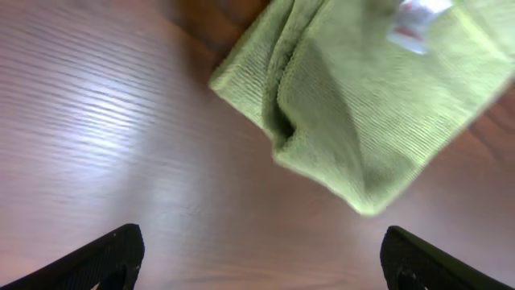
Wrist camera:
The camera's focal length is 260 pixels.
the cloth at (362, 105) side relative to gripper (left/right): Right
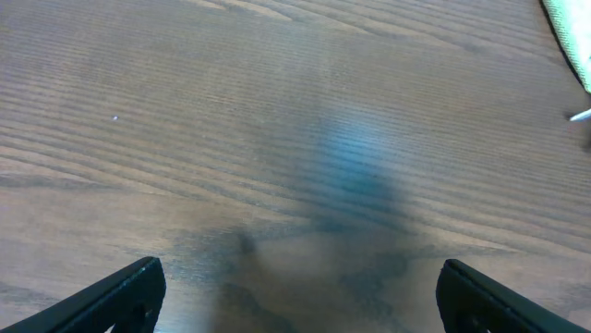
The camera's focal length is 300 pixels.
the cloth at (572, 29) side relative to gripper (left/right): Right
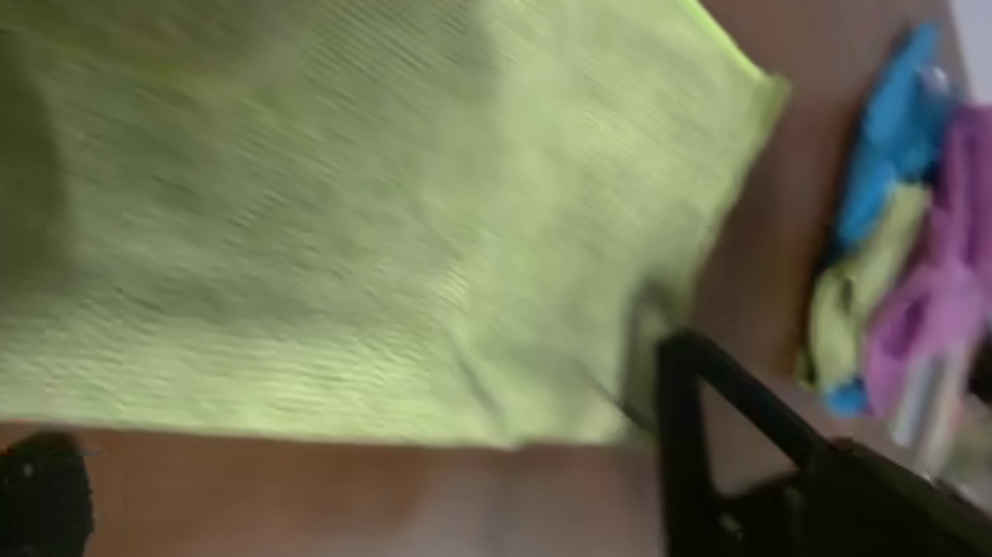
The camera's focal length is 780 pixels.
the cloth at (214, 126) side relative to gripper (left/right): Left
